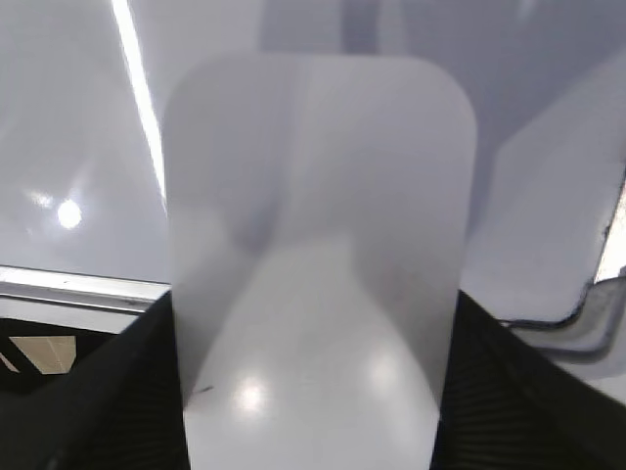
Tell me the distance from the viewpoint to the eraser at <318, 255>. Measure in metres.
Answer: About 0.095m from the camera.
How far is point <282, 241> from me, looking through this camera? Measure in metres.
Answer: It's roughly 0.094m from the lens.
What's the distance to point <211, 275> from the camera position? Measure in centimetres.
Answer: It's 9.6cm away.
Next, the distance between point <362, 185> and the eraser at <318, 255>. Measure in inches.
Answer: Straight line: 0.6in.
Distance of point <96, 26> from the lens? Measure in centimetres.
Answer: It's 15.8cm away.
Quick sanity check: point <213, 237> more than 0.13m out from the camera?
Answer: no
